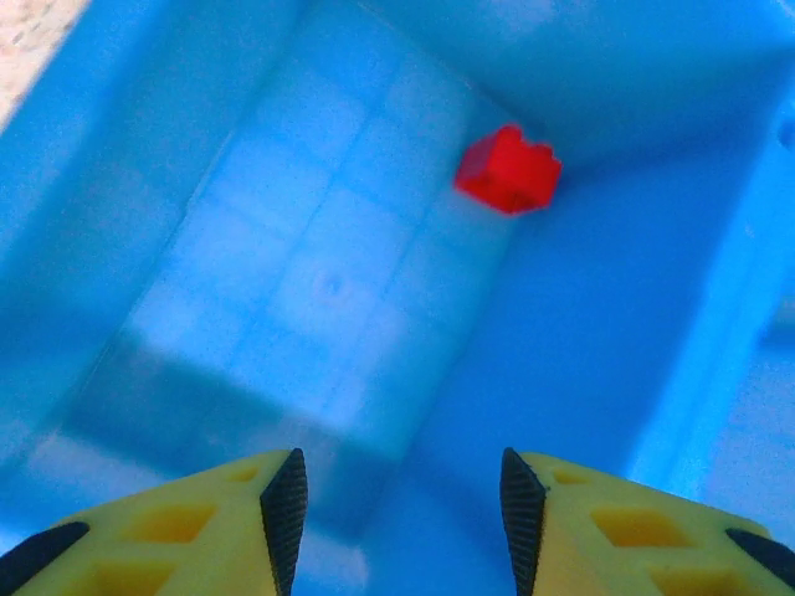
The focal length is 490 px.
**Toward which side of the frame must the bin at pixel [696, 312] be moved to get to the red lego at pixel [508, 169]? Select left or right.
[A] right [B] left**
[B] left

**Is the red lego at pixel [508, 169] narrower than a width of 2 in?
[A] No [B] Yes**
[B] Yes

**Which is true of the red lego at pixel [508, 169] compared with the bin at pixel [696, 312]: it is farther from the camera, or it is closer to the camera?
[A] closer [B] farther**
[B] farther

